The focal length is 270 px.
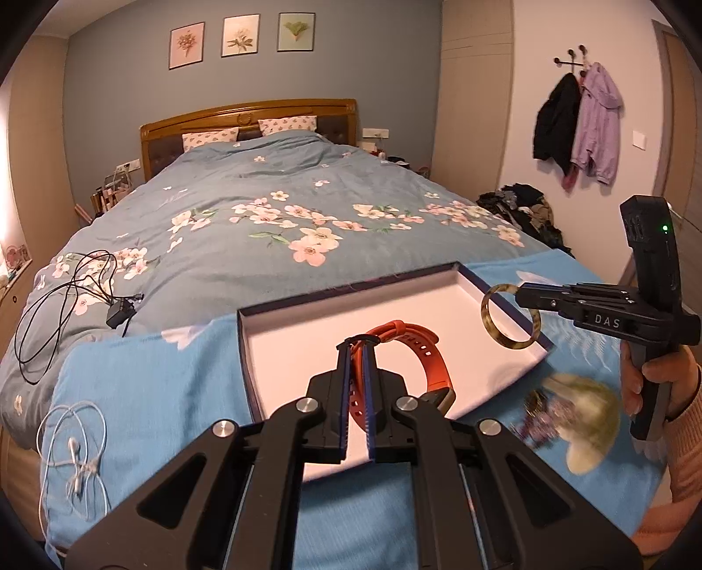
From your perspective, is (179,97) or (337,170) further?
(179,97)

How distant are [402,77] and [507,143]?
1.134 meters

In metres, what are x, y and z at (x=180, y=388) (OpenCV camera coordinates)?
(-0.164, 0.100, 0.202)

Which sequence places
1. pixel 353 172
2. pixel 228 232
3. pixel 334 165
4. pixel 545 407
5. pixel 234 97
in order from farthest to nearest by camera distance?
pixel 234 97, pixel 334 165, pixel 353 172, pixel 228 232, pixel 545 407

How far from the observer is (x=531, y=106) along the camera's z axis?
4.112ft

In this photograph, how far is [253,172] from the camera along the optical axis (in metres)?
1.125

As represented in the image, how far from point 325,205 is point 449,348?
69.1 centimetres

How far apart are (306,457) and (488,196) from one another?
1944 mm

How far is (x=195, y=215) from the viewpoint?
2.193 ft

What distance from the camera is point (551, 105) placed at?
103.2 centimetres

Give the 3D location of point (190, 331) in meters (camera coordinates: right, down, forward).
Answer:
(-0.190, 0.056, 0.268)

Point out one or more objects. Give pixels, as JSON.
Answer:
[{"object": "orange watch", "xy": [412, 346]}, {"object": "charger", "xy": [120, 313]}, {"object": "bangle", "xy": [491, 324]}]

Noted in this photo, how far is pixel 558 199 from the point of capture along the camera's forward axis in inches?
51.61

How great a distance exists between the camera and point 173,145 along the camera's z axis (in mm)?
1523

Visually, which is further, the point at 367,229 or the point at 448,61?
the point at 448,61

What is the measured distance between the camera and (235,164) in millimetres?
1236

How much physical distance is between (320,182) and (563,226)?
1.506 m

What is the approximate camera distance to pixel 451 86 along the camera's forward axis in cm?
188.3
